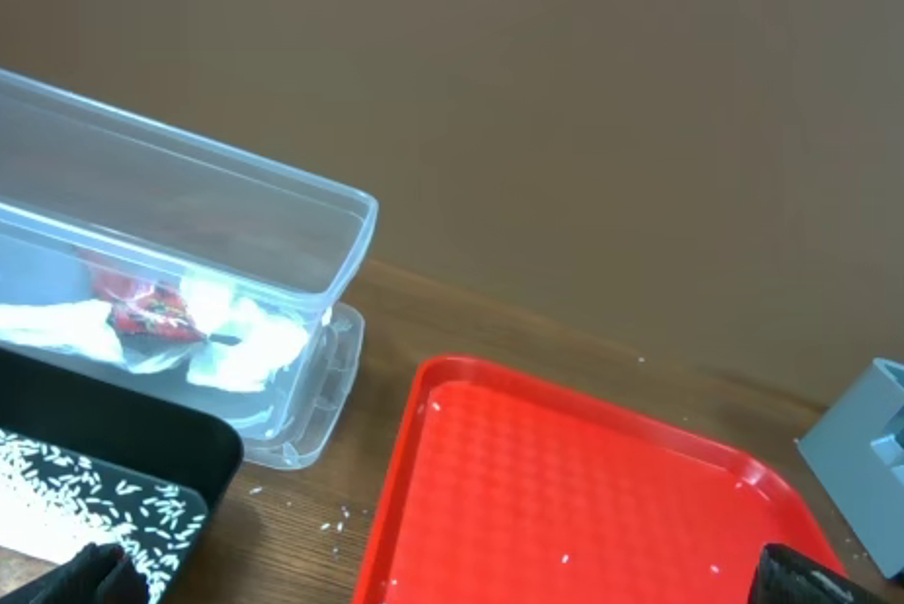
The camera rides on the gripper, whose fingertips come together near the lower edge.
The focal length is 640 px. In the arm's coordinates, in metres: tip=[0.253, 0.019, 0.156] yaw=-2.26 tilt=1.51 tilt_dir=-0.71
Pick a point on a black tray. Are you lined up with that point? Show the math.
Black tray: at (194, 440)
Going straight down, the gripper lands: below the picture
Offset right in the picture ~ -0.078 m
Offset up in the picture ~ 0.174 m
Picture right, in the arm's axes = (cos(yaw), sin(yaw)) = (cos(-2.26), sin(-2.26)) = (-0.636, -0.772)
Picture up, in the arm's axes = (-sin(yaw), cos(yaw)) = (0.772, -0.636)
Move = offset right * picture right + offset up * picture up = -0.078 * (-0.636, -0.772) + 0.174 * (0.772, -0.636) = (0.184, -0.050) m
New position = tip + move = (0.253, 0.019) + (0.184, -0.050) = (0.437, -0.031) m
Distance to move = sqrt(0.184**2 + (-0.050)**2) = 0.191 m
Lined up (within 0.02 m)? 0.191 >= 0.02, so no
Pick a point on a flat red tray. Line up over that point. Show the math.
Flat red tray: at (582, 511)
Going straight down, the gripper lands: below the picture
Offset right in the picture ~ 0.145 m
Offset up in the picture ~ 0.226 m
Picture right, in the arm's axes = (cos(yaw), sin(yaw)) = (cos(-2.26), sin(-2.26)) = (-0.636, -0.772)
Picture up, in the arm's axes = (-sin(yaw), cos(yaw)) = (0.772, -0.636)
Move = offset right * picture right + offset up * picture up = 0.145 * (-0.636, -0.772) + 0.226 * (0.772, -0.636) = (0.082, -0.256) m
New position = tip + move = (0.253, 0.019) + (0.082, -0.256) = (0.335, -0.237) m
Distance to move = sqrt(0.082**2 + (-0.256)**2) = 0.269 m
Lined up before moving (within 0.02 m)? 0.269 >= 0.02, so no
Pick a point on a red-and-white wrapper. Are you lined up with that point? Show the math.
Red-and-white wrapper: at (157, 311)
Going straight down, the gripper lands: below the picture
Offset right in the picture ~ -0.115 m
Offset up in the picture ~ 0.210 m
Picture right, in the arm's axes = (cos(yaw), sin(yaw)) = (cos(-2.26), sin(-2.26)) = (-0.636, -0.772)
Picture up, in the arm's axes = (-sin(yaw), cos(yaw)) = (0.772, -0.636)
Move = offset right * picture right + offset up * picture up = -0.115 * (-0.636, -0.772) + 0.210 * (0.772, -0.636) = (0.235, -0.045) m
New position = tip + move = (0.253, 0.019) + (0.235, -0.045) = (0.488, -0.026) m
Distance to move = sqrt(0.235**2 + (-0.045)**2) = 0.239 m
Lined up (within 0.02 m)? 0.239 >= 0.02, so no
